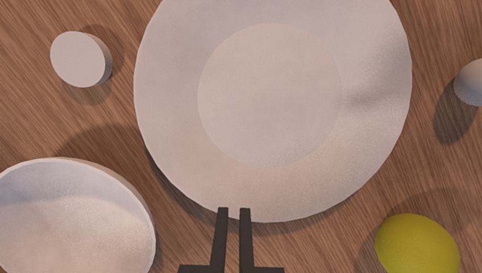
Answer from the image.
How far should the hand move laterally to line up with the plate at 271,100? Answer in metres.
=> Maybe 0.03 meters to the right.
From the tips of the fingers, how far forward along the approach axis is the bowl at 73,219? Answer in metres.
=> Still 0.10 meters.
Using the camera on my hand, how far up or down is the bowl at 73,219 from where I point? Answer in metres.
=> 0.08 meters down relative to the gripper axis.
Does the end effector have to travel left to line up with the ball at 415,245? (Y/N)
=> N
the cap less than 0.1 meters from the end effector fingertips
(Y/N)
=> N
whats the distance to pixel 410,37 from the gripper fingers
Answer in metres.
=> I'd put it at 0.21 meters.
